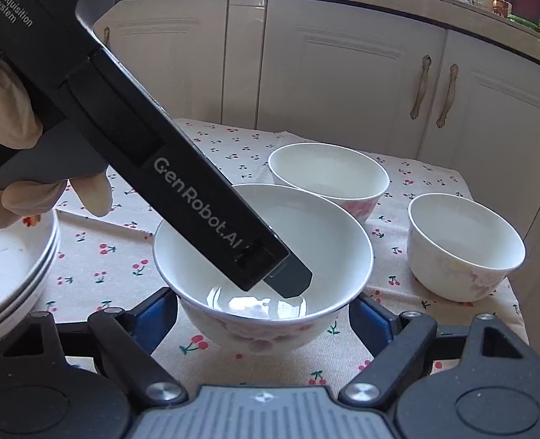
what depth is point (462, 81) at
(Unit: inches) 22.7 in
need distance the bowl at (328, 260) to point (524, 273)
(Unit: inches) 32.7 in
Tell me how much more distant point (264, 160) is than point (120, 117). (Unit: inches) 13.7 in
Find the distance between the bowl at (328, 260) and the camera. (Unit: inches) 6.7 in
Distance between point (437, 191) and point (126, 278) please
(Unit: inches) 14.7 in
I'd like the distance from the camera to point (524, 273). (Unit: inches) 27.1 in
